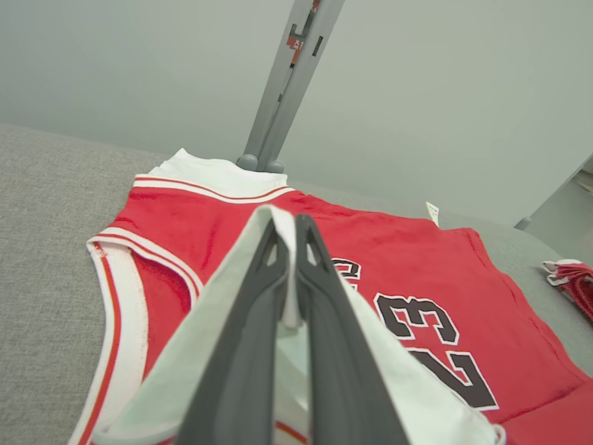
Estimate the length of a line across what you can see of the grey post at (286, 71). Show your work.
Real span ≈ 7.8 cm
Edge pixels: (272, 66), (311, 80)
Span in the image = √((311 - 272)² + (80 - 66)²) = 41 px
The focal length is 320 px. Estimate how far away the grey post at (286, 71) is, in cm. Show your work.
Depth = focal length · real span / span in the image = 320 · 7.8 / 41 = 60.9 cm
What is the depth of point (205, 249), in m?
0.238
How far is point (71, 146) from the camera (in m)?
0.305
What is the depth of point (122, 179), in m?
0.284
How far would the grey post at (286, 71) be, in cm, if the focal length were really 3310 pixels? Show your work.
Depth = focal length · real span / span in the image = 3310 · 7.8 / 41 = 629.7 cm
